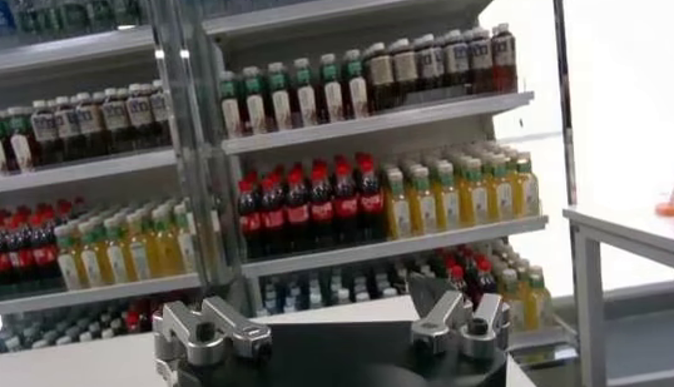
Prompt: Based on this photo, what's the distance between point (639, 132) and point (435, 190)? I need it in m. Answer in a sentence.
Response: The distance from point (639, 132) to point (435, 190) is 0.99 metres.

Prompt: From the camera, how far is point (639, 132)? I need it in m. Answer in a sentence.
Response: Point (639, 132) sits 1.62 metres from the camera.

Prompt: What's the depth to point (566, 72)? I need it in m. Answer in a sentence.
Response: The estimated depth of point (566, 72) from the camera is 1.07 metres.

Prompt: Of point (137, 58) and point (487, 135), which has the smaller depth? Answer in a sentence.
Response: Between point (137, 58) and point (487, 135), the one that comes first in depth is point (137, 58).

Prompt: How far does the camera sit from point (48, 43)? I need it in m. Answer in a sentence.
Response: The estimated depth of point (48, 43) from the camera is 1.12 metres.

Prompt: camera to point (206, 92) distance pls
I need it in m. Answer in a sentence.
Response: The depth of point (206, 92) is 1.12 metres.

